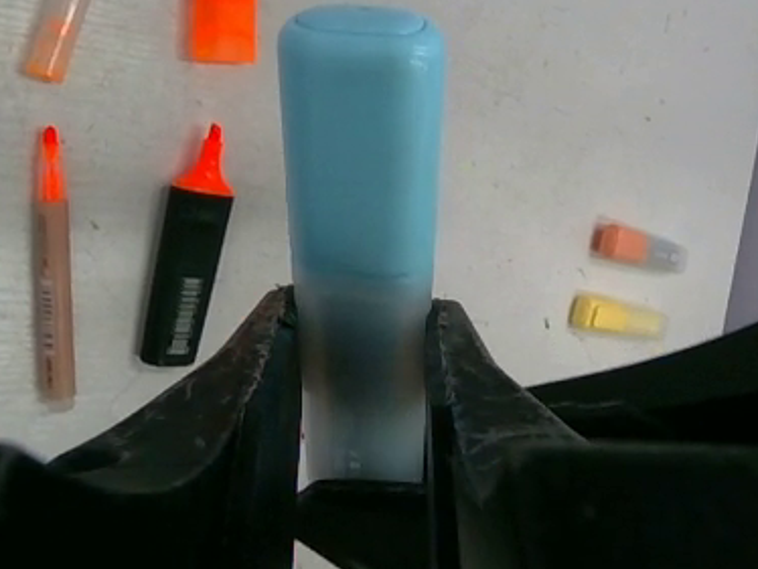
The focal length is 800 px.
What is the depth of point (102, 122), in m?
0.298
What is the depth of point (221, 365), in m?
0.106
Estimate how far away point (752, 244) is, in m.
0.749
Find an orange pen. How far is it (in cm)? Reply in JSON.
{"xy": [57, 385], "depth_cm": 29.5}
